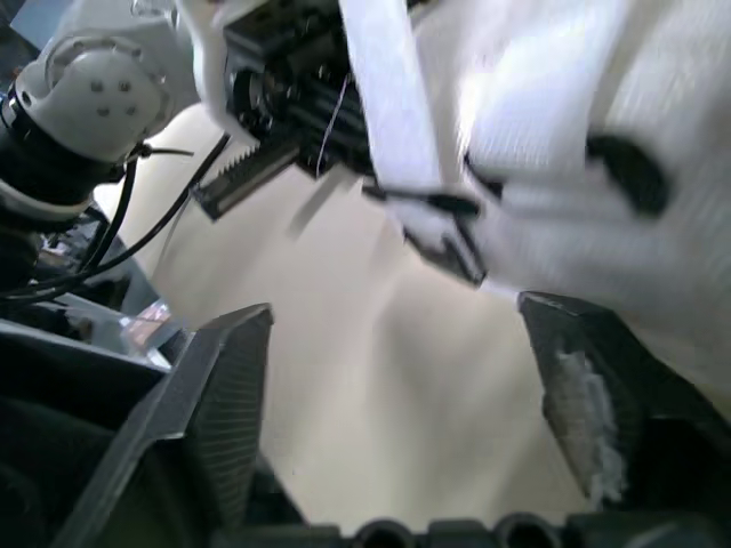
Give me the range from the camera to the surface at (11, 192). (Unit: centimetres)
Approximately 21.5 cm
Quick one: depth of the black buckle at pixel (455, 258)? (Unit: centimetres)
Approximately 10.3 cm
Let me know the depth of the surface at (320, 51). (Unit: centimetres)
Approximately 14.3 cm
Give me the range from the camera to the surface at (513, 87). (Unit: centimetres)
Approximately 7.2 cm
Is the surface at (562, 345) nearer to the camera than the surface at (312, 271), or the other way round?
The surface at (562, 345)
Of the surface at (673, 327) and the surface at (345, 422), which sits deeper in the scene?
The surface at (345, 422)
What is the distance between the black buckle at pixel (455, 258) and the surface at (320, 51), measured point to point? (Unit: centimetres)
Approximately 8.7 cm
